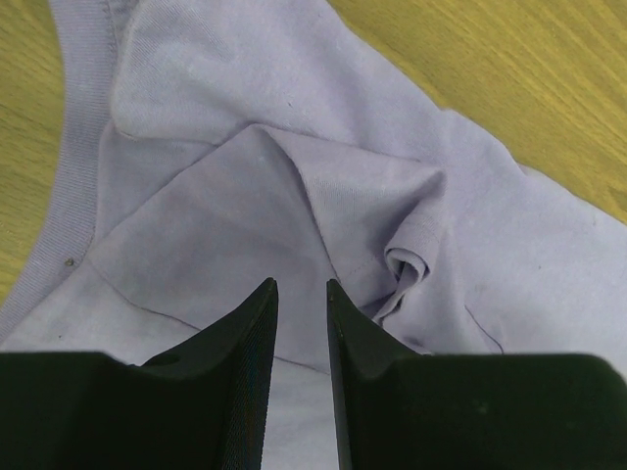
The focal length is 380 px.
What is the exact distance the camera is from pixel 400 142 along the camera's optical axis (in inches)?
6.87

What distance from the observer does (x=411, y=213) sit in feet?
0.58

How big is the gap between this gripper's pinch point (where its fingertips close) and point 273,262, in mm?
30

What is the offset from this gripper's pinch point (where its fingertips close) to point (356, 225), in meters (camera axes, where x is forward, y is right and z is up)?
(0.027, 0.025, 0.025)

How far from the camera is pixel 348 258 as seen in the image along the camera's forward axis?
18.1 centimetres

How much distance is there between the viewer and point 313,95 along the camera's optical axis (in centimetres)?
16.1

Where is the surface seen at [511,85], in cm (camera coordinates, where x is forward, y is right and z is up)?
(18.8, 9.7, 7.6)

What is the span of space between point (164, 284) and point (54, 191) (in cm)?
5.5

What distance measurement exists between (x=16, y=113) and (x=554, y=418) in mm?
176

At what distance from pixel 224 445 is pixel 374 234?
12.7 cm

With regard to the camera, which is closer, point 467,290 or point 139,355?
point 139,355

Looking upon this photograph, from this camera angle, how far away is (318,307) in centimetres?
18.5

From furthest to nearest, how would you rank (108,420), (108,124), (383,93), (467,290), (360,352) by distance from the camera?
(467,290), (383,93), (108,124), (360,352), (108,420)

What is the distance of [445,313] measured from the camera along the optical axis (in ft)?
0.65

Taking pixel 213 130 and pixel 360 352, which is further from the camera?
pixel 213 130

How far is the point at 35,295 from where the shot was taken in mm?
153

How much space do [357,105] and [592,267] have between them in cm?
17.7

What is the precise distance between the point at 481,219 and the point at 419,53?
0.285 ft

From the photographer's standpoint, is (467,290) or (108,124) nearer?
(108,124)

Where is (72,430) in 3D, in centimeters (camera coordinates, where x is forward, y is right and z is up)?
(3.2, -2.1, -1.6)

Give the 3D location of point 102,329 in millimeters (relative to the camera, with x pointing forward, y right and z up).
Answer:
(162, -91, -38)

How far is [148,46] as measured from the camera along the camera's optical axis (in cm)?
13.9

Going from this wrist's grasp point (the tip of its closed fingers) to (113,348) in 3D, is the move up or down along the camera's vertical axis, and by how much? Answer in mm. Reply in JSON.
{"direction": "down", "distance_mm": 28}

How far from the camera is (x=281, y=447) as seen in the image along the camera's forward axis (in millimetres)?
197

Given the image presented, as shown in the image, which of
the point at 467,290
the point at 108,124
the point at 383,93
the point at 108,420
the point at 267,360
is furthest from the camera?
the point at 467,290

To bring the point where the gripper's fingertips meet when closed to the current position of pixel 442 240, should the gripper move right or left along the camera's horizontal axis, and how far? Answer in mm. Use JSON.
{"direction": "right", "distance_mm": 67}

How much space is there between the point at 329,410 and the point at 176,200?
13.1cm
